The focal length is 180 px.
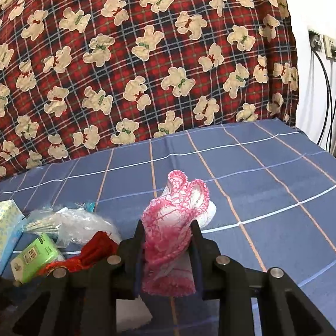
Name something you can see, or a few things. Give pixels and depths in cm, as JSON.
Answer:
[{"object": "blue checked tablecloth", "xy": [282, 188], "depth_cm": 21.5}]

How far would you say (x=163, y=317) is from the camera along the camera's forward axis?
110 mm

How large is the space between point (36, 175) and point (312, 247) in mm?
546

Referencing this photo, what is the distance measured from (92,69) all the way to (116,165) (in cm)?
21.9

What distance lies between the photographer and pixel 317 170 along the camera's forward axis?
226 mm

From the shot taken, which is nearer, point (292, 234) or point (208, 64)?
point (292, 234)

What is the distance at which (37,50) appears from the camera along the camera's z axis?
257mm

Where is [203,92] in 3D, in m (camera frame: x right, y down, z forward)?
(0.083, -0.177, 0.392)

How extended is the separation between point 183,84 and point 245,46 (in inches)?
7.51

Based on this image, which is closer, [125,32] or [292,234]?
[292,234]

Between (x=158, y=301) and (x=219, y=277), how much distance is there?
0.09 m

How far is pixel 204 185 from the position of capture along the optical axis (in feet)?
0.48

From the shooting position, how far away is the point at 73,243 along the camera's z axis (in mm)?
186

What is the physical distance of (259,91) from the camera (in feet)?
1.32

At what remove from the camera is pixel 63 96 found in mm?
338

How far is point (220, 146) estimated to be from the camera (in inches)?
13.40

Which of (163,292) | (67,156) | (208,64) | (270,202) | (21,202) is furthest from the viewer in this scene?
(67,156)

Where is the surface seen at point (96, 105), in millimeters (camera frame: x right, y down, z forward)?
(-161, -143, 375)
